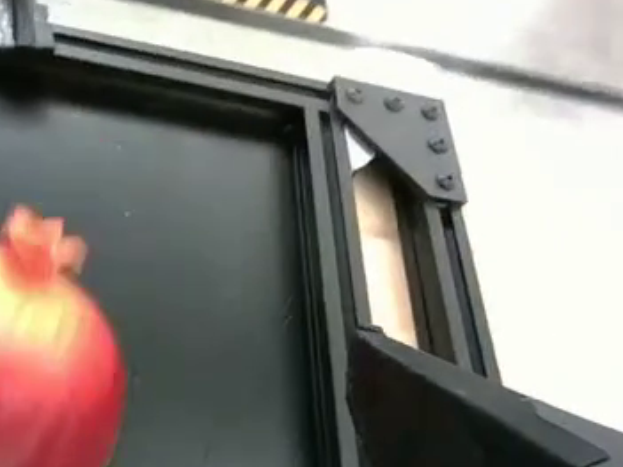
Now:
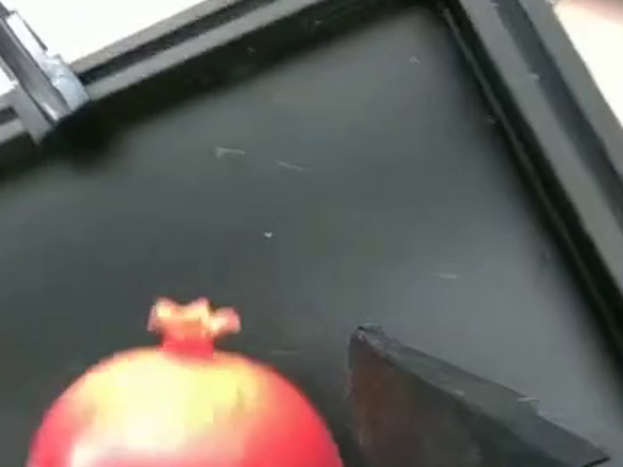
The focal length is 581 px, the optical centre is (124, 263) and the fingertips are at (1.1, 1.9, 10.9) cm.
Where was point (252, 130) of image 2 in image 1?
[147, 155]
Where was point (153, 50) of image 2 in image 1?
[116, 52]
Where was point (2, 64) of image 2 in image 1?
out of view
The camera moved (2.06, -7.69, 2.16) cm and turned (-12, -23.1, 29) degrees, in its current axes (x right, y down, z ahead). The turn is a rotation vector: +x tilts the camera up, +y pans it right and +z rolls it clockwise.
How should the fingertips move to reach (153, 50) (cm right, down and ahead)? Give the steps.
In image 1: (116, 52)
Lens distortion: small
With the camera's turn undone = (116, 52) rotated by (12, 23.1, -29) degrees = (208, -135)
Shift in y = -135 - 50 = -185 px
Pixels from centre = -135 - 263 = -398 px
Depth = (focal length · move down - pixels from centre · move ahead) / shift = (581 · (-7.69) - (-398) · 2.16) / (-185) = (-4467.89 - (-859.68)) / (-185) = -3608.21 / (-185) = 19.5 cm
Right of the camera = (x - centre x) · depth / focal length = (153 - 124) · 19.5 / 581 = 1.0 cm
Down from the camera = (y - centre y) · depth / focal length = (50 - 263) · 19.5 / 581 = -7.1 cm
Offset = (right, down, depth) - fingertips = (1.0, -7.1, 19.5) - (1.1, 1.9, 10.9) = (-0.1, -9.0, 8.6) cm
Between the fingers? no
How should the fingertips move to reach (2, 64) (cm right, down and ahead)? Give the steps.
In image 1: out of view, so can't triangulate
Estimated depth ≈ 21.1 cm
Right of the camera = (x - centre x) · depth / focal length = (2 - 124) · 21.1 / 581 = -4.4 cm
Down from the camera = (y - centre y) · depth / focal length = (64 - 263) · 21.1 / 581 = -7.2 cm
Offset = (right, down, depth) - fingertips = (-4.4, -7.2, 21.1) - (1.1, 1.9, 10.9) = (-5.5, -9.1, 10.2) cm
Between the fingers? no
